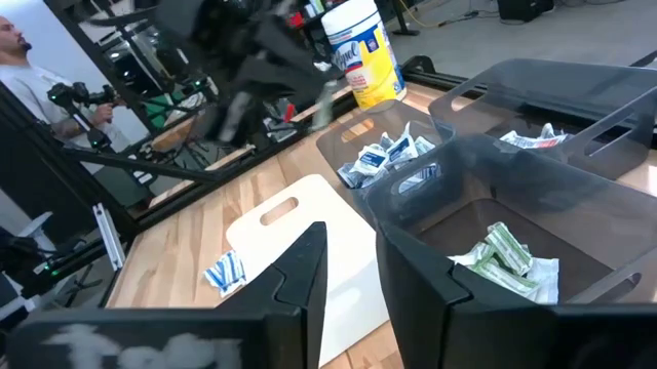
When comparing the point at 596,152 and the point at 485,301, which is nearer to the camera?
the point at 485,301

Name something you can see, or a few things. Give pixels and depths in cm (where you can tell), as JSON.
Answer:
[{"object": "dark grey bins", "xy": [390, 154], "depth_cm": 46.1}, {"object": "person", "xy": [21, 62]}]

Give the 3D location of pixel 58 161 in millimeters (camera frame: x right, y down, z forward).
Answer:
(-533, -42, 656)

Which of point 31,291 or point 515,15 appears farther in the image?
point 515,15

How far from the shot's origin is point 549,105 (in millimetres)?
419

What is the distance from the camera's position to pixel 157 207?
2.651 feet

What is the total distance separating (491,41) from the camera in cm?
310.9

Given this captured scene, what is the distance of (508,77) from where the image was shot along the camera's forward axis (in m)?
0.441

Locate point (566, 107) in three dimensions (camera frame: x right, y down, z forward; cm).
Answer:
(29.0, -9.2, 40.0)

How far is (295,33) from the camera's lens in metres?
0.292

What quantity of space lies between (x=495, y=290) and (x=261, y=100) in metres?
0.283

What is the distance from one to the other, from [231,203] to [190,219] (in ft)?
0.346

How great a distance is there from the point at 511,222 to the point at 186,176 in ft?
2.169

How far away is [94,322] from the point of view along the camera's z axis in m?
0.034

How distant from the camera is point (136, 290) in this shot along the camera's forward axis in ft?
1.863

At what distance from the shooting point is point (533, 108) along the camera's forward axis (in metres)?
0.445

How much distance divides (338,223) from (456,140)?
15.1 centimetres

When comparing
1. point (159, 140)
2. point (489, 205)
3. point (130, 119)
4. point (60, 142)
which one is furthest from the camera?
point (130, 119)
